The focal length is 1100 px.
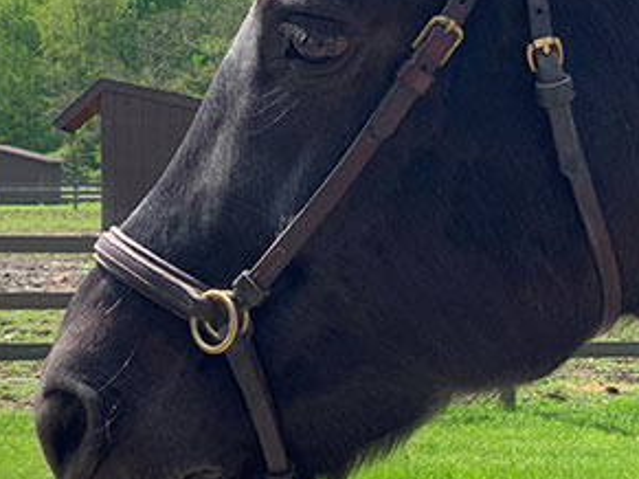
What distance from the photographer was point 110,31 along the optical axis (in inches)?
2423

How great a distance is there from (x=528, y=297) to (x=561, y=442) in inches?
278

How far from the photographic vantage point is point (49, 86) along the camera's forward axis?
65.9 meters

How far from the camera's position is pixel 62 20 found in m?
63.5

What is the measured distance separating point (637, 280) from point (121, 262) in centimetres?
75

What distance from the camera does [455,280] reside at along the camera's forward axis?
60.9 inches

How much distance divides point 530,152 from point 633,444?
24.0 ft

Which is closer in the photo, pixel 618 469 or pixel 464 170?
pixel 464 170

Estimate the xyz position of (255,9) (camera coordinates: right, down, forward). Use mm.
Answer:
(-93, -334, 1577)

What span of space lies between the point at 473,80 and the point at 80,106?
1088 cm

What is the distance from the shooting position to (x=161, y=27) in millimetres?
50246

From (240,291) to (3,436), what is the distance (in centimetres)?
694

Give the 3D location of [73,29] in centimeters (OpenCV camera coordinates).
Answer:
(-1420, -1209, 6232)

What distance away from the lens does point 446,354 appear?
159 centimetres

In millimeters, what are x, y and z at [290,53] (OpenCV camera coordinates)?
(-41, -263, 1543)

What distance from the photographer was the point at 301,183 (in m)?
1.54

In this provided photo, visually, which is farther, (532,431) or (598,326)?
(532,431)

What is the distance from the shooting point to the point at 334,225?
1535 millimetres

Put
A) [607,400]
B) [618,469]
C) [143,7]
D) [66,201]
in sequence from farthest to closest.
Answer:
[143,7], [66,201], [607,400], [618,469]

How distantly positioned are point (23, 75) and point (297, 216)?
7008 cm

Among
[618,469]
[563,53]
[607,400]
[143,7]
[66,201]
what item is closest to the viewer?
[563,53]

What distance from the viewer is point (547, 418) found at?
29.9 feet

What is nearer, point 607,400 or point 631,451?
point 631,451
